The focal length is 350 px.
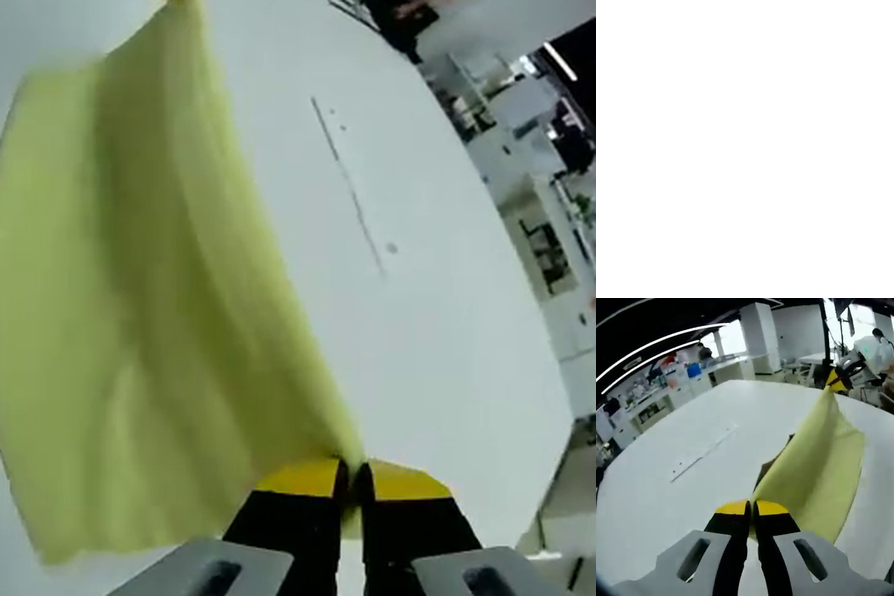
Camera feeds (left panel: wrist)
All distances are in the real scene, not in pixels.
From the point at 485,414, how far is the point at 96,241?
19.24 inches

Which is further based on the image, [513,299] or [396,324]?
[513,299]

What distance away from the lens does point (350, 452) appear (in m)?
0.118

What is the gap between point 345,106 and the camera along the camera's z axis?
1.664ft

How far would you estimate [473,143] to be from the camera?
1.996m

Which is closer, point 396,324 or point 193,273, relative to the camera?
point 193,273

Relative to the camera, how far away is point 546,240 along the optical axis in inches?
146.80

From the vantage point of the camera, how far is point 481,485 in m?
0.361

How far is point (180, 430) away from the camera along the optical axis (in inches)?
6.67

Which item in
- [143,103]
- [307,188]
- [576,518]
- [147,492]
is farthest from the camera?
[576,518]

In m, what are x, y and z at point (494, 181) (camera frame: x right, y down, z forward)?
(1.271, -0.779, 1.976)

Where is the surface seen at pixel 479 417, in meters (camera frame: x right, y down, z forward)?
(0.238, 0.163, 0.409)

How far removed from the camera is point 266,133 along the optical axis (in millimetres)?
365

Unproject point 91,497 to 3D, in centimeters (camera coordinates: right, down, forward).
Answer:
(-11.5, 10.5, 14.4)

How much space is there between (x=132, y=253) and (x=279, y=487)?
0.157m

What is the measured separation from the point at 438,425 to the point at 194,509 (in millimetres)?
290

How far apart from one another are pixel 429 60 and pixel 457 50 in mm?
262

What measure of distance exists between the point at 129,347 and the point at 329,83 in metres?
0.524

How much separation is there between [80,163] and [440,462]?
439mm

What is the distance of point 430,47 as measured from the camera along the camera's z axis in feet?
6.576

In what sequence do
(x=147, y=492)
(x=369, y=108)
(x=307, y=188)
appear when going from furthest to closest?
(x=369, y=108) > (x=307, y=188) > (x=147, y=492)

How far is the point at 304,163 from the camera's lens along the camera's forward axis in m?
0.385

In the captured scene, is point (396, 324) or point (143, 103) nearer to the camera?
point (143, 103)
